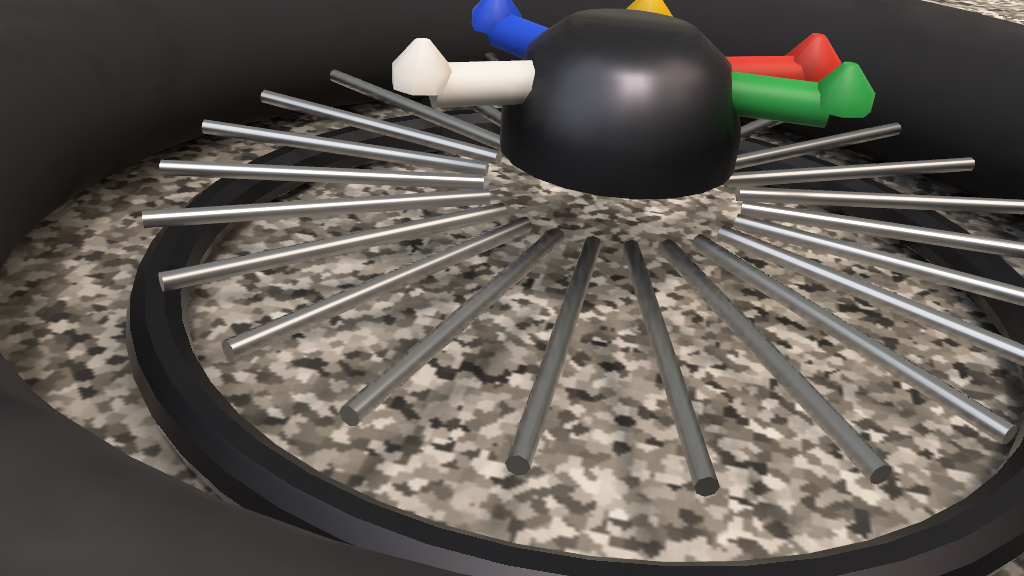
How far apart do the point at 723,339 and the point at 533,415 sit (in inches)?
4.74

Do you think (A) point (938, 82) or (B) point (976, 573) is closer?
(B) point (976, 573)

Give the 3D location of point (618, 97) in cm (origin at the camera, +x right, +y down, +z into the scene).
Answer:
(2.7, -4.8, 24.1)

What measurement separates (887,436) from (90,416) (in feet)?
0.663

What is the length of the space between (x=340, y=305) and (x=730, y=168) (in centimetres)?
11.5

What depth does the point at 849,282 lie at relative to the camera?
0.239 m

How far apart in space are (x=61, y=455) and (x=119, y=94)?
0.220 meters

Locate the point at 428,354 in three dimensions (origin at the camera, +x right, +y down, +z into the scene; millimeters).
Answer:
(-17, 14, 200)

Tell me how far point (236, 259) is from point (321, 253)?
21 mm

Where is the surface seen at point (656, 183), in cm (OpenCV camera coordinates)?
(3.7, -2.7, 24.7)

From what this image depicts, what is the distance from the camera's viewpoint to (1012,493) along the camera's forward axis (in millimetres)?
210

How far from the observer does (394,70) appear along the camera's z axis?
24.4 centimetres

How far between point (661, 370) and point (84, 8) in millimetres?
237

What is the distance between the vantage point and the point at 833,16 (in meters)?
0.402

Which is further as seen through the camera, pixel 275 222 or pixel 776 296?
pixel 275 222

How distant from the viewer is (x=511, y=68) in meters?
0.252

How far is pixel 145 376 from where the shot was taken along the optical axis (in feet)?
0.755

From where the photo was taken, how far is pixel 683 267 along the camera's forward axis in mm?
241

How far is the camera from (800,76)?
0.904 ft

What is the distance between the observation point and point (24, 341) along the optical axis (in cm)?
26.1

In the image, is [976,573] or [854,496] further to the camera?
[854,496]

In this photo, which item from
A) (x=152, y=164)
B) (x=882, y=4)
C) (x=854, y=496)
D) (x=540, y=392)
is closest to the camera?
(x=540, y=392)

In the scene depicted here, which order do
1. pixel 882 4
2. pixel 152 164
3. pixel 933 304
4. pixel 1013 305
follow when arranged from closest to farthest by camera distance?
pixel 1013 305
pixel 933 304
pixel 152 164
pixel 882 4
